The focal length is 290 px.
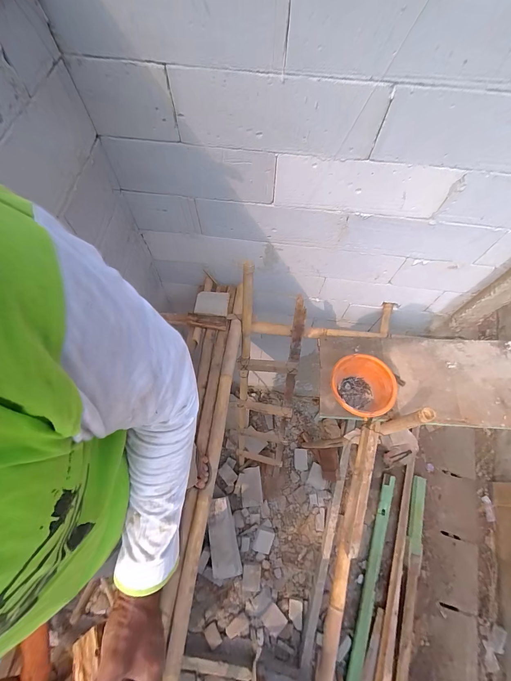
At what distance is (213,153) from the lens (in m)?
1.006

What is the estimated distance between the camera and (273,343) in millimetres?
2440

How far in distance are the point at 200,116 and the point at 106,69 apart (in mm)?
287

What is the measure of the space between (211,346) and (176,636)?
3.706 feet

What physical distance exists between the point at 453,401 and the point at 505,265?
2.229 feet

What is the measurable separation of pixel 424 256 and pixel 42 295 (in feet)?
5.099

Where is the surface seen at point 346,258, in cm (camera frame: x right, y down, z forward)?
(44.6, -39.8, 141.4)

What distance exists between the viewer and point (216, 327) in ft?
4.923

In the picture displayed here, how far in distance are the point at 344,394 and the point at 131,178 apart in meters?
1.300

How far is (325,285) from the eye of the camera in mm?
1624

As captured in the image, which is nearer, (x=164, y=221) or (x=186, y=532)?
(x=186, y=532)

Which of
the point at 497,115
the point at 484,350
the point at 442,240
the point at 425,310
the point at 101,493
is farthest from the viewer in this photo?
the point at 425,310

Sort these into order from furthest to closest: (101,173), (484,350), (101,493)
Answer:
1. (484,350)
2. (101,173)
3. (101,493)

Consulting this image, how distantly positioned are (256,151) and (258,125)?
3.13 inches

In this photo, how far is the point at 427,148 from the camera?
3.027 feet

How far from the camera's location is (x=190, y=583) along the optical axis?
1106mm

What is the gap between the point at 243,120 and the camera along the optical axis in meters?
0.907

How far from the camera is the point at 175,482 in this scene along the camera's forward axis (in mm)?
345

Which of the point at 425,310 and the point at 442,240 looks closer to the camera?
the point at 442,240

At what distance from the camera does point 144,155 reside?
41.60 inches

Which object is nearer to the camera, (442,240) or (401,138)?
(401,138)

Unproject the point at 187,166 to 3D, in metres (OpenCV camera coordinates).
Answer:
(-0.249, -0.637, 1.058)

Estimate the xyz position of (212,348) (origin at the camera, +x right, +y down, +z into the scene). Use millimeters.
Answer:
(-227, 40, 1523)
